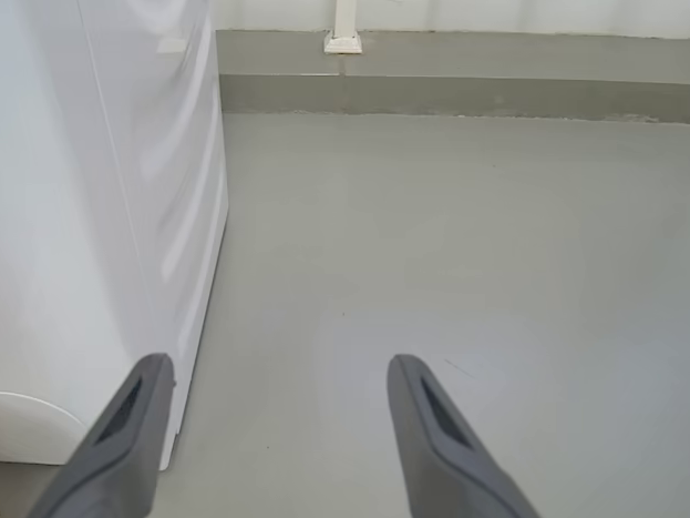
the depth at the surface at (556, 402)? In centimetres, please. Just the number.
59.5
does the surface at (669, 155) exceed 60 cm in distance from the camera
Yes or no?
Yes
depth of the surface at (619, 195)
In centimetres, please. Just the number.
92.7
i need the depth for the surface at (295, 470)
In centimetres, please. Just the number.
49.8
Find the real distance, not the image one, between the surface at (669, 155) and the surface at (14, 386). In centimetres, please. Just the number.
107.0
Give me the depth of the surface at (179, 153). In centimetres, please. Just the number.
50.3
What's the distance from my viewpoint to the surface at (45, 379)? In centimetres, please. Just the number.
36.5
Are the camera and the surface at (14, 386) separated by more than 90 cm? Yes or no?
No
